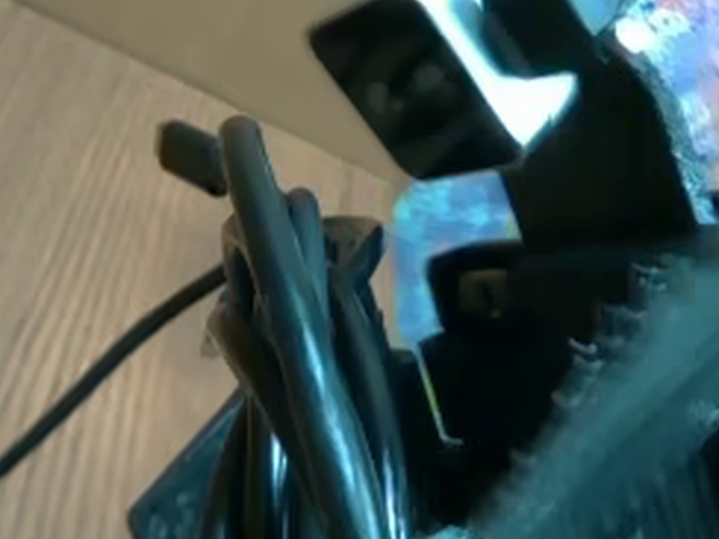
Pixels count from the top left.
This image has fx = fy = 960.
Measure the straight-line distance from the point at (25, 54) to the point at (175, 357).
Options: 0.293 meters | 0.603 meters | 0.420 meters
0.293 meters

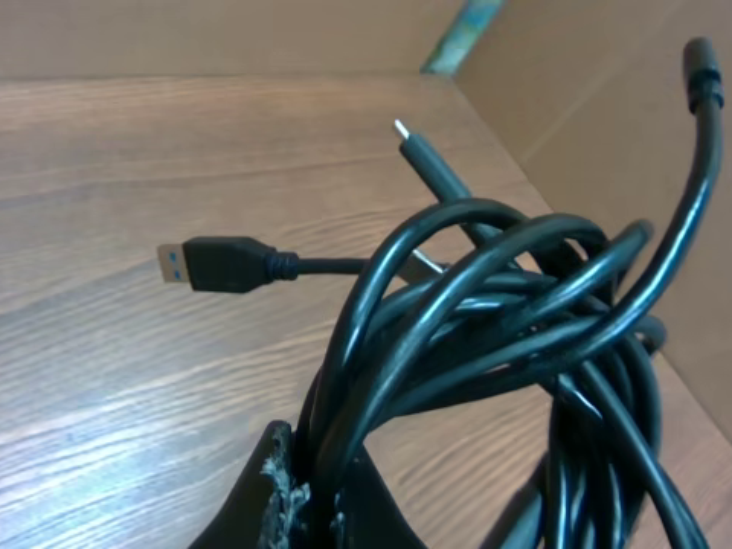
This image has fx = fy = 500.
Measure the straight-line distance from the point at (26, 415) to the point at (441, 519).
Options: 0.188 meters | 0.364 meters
0.364 meters

